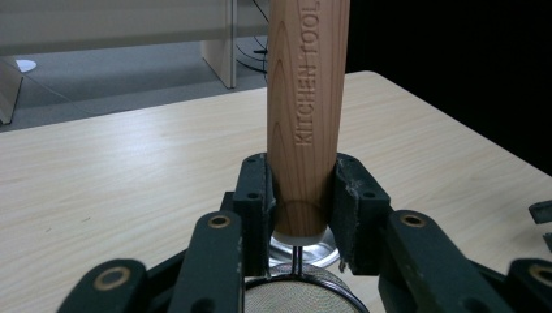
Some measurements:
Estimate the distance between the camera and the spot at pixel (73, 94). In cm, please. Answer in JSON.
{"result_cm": 164.8}

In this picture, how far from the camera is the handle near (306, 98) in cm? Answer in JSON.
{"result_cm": 8.7}

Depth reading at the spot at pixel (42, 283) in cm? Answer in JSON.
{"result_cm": 24.5}

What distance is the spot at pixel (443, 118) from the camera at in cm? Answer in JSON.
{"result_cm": 56.0}

